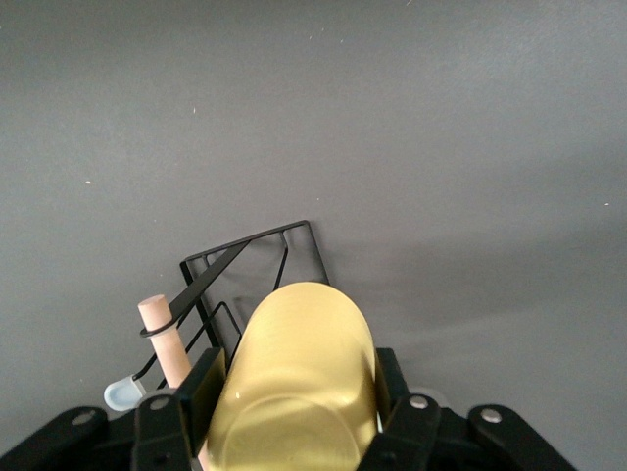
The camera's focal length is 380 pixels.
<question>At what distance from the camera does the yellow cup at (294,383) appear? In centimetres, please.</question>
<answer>Around 12.0 cm</answer>
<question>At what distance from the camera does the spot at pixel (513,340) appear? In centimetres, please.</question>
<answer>Around 37.3 cm</answer>
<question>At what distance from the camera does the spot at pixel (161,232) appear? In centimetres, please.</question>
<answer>Around 37.1 cm</answer>
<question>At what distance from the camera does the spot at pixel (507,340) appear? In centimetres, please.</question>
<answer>Around 37.3 cm</answer>
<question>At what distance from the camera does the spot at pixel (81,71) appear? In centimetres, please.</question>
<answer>Around 34.1 cm</answer>
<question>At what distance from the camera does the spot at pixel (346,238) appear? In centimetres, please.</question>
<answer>Around 36.1 cm</answer>
